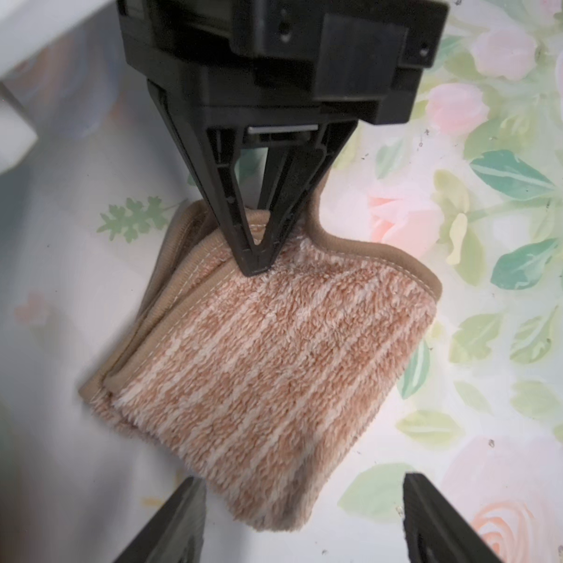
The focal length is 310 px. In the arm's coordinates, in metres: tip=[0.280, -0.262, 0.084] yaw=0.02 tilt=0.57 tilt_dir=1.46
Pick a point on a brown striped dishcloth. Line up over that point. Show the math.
Brown striped dishcloth: pixel (253, 370)
Where the gripper would land: (298, 416)
Error right in the picture ≈ -0.022 m
Error up in the picture ≈ 0.020 m
Picture right, in the arm's axes = (cos(yaw), sin(yaw)) = (cos(0.02), sin(0.02)) = (1.000, 0.020)
Picture up, in the arm's axes = (-sin(yaw), cos(yaw)) = (-0.020, 1.000)
Move = error right × picture right + error up × picture up = -0.022 × (1.000, 0.020) + 0.020 × (-0.020, 1.000) = (-0.022, 0.020) m
New position = tip + move = (0.280, -0.262) + (-0.022, 0.020) = (0.258, -0.242) m
Distance to move = √((-0.022)² + 0.020²) = 0.030 m
Lined up to begin with (within 0.02 m)? 0.030 ≥ 0.02, so no
